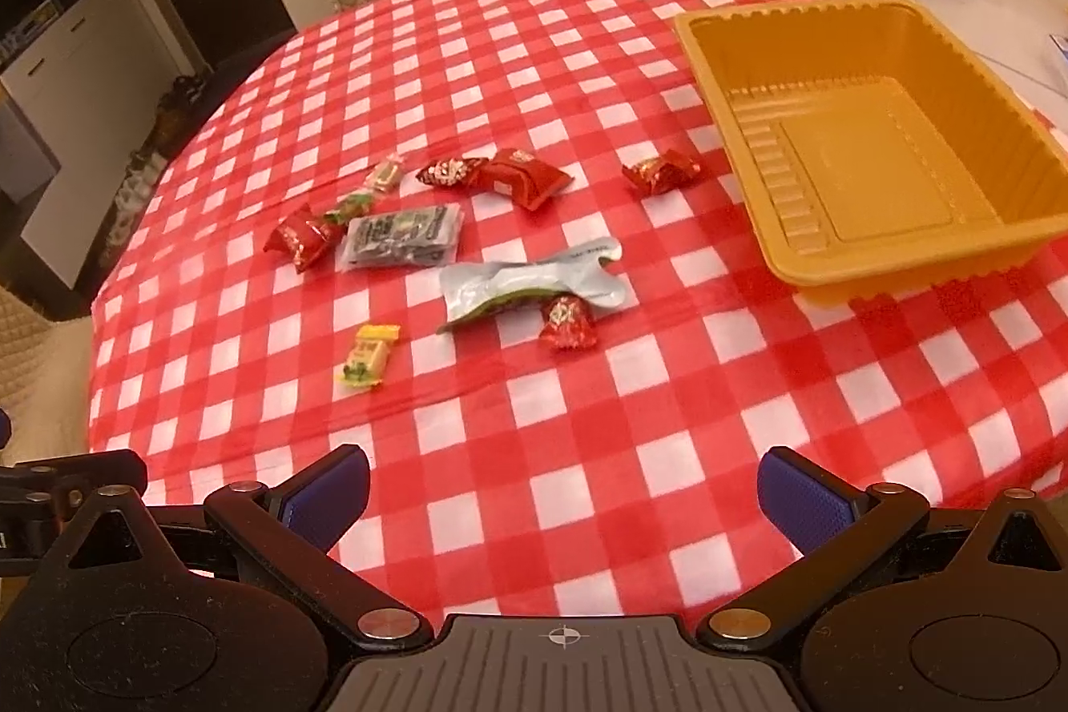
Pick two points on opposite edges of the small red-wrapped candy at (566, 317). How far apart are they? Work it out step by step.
True size ~ 3.0 cm
Endpoints: (565, 294), (569, 349)
Size in pixels = sqrt((569 - 565)**2 + (349 - 294)**2) = 55 px
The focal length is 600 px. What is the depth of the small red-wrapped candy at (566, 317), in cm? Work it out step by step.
Distance = focal length * true size / size in pixels = 600 * 3.0 / 55 = 32.7 cm
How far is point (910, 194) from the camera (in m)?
0.347
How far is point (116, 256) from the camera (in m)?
1.846
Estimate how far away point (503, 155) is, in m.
0.412
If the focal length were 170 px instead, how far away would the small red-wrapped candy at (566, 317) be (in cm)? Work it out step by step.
Distance = focal length * true size / size in pixels = 170 * 3.0 / 55 = 9.3 cm
